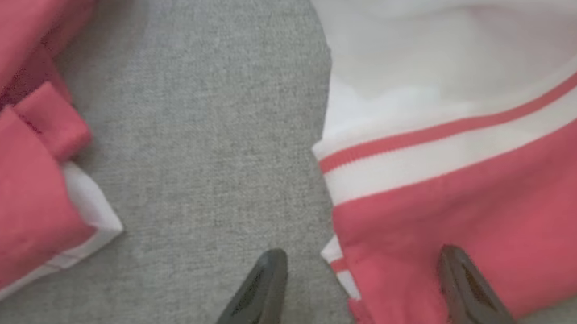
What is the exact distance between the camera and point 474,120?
11.2 centimetres

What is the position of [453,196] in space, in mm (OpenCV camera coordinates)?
(44, 9, 100)

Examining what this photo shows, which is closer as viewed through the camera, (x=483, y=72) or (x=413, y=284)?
(x=413, y=284)

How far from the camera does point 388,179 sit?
4.06 inches

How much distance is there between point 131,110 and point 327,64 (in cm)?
6.9

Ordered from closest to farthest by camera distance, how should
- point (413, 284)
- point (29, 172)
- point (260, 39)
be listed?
point (413, 284)
point (29, 172)
point (260, 39)

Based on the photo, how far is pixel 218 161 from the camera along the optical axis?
0.430 ft

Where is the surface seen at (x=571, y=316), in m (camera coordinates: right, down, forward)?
(0.077, 0.041, 0.090)

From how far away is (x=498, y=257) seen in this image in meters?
0.097

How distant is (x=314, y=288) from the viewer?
0.341 feet

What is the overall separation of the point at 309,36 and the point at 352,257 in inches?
3.72

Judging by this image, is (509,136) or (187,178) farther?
(187,178)

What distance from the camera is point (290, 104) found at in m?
0.141

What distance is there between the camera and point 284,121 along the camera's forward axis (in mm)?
137

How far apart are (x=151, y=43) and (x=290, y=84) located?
0.191 feet

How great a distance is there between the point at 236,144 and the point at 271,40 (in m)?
0.050

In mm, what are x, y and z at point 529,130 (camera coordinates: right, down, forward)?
(71, -10, 109)

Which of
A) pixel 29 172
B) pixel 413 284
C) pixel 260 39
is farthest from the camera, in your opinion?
pixel 260 39

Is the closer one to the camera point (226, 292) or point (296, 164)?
point (226, 292)

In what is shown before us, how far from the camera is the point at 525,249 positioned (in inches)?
3.78

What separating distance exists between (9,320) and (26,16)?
93mm

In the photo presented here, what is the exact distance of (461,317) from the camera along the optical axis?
7.5 cm

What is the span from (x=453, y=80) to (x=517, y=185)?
38mm
